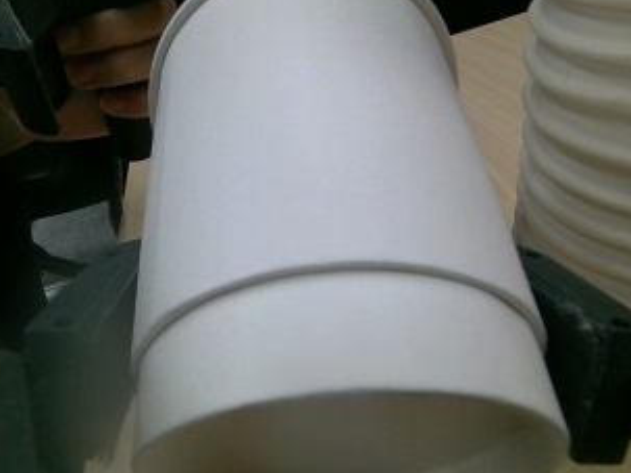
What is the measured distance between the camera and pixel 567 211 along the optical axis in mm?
141

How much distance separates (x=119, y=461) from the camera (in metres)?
0.19

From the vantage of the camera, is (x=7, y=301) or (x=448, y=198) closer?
(x=448, y=198)

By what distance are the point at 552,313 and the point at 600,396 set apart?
0.043 feet

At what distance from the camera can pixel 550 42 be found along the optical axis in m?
0.12

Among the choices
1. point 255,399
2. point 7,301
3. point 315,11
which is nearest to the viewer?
point 255,399

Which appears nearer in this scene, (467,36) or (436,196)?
(436,196)

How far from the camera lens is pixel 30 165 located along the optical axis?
0.34m

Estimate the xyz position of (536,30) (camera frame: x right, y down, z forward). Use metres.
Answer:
(0.061, -0.057, 0.131)

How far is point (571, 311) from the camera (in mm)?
71

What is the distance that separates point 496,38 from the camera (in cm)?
48.2

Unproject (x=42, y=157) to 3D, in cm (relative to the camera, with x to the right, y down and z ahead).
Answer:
(-22.2, -6.5, 34.9)

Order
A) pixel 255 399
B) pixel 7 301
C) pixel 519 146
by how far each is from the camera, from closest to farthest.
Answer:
pixel 255 399 → pixel 519 146 → pixel 7 301

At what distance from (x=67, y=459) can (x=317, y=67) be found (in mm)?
66

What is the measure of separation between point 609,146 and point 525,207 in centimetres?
4.7

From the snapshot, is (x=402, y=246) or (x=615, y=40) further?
(x=615, y=40)

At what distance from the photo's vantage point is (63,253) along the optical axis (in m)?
1.54

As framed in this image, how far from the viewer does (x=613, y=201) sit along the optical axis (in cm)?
12.5

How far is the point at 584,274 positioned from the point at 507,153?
19.6cm

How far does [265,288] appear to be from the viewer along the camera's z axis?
0.05m

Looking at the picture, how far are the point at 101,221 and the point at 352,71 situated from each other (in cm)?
178.6

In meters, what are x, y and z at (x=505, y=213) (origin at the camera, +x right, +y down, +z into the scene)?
(0.111, -0.013, 0.277)

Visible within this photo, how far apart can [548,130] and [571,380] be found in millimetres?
85
